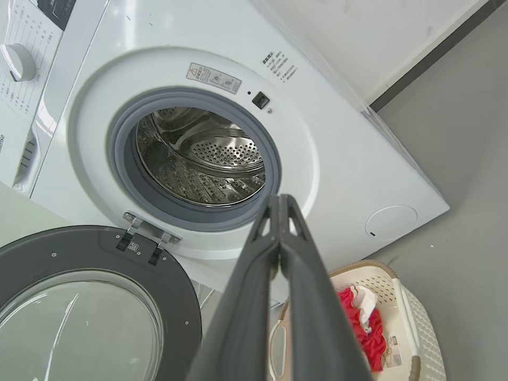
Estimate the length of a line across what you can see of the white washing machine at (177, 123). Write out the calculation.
Real size ≈ 84.2 cm
Edge pixels: (1, 58), (431, 219)
Apparent size = √((431 − 1)² + (219 − 58)²) = 459 px
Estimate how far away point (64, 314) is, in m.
0.47
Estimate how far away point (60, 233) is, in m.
0.51
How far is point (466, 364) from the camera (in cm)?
42.0
